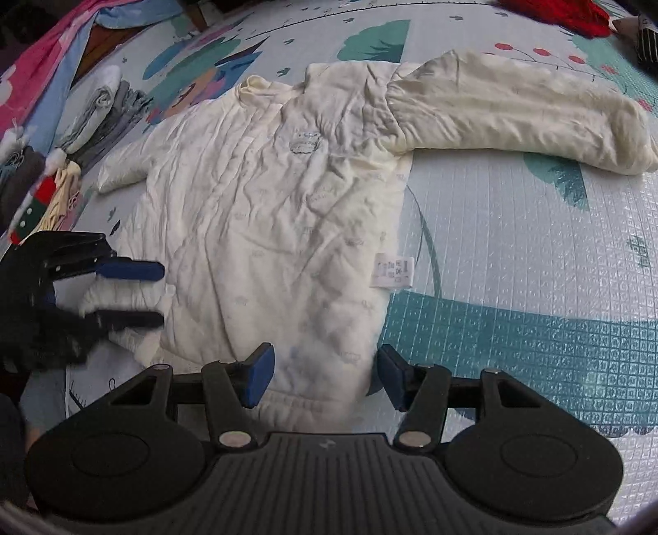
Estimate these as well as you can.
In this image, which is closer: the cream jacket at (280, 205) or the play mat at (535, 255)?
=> the play mat
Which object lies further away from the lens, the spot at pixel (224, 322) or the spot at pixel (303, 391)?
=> the spot at pixel (224, 322)
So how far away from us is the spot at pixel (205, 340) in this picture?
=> around 0.198m
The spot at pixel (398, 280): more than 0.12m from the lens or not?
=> yes
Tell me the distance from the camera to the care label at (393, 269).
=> around 0.180m
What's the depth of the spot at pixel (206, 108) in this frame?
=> around 0.329m
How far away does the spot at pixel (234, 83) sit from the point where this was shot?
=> around 0.404m
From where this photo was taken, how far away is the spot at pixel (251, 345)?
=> around 0.181m
